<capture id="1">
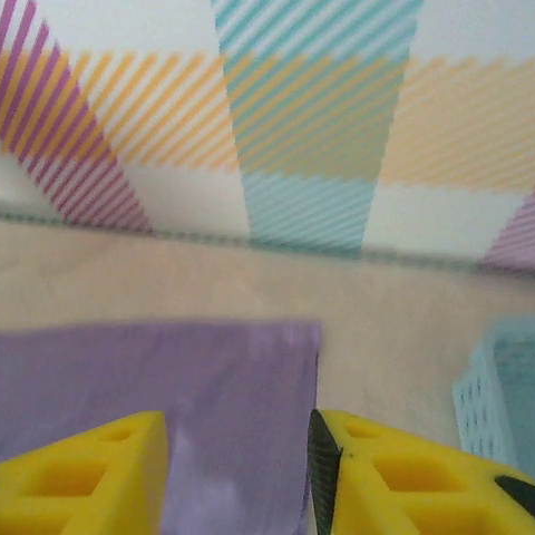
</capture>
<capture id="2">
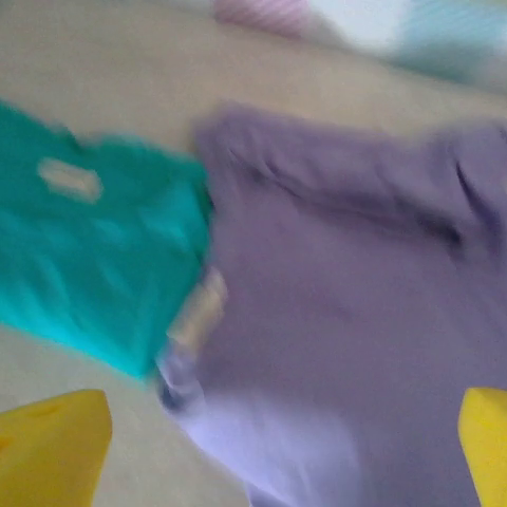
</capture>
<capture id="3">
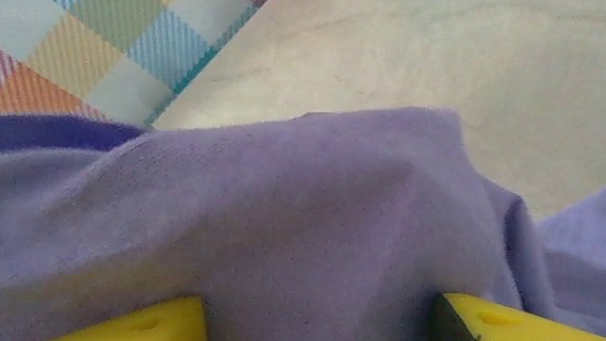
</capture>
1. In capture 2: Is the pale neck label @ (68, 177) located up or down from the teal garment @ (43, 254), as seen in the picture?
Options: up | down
up
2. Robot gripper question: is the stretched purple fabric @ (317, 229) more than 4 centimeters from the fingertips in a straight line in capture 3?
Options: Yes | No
No
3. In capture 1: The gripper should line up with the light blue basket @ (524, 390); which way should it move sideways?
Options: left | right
right
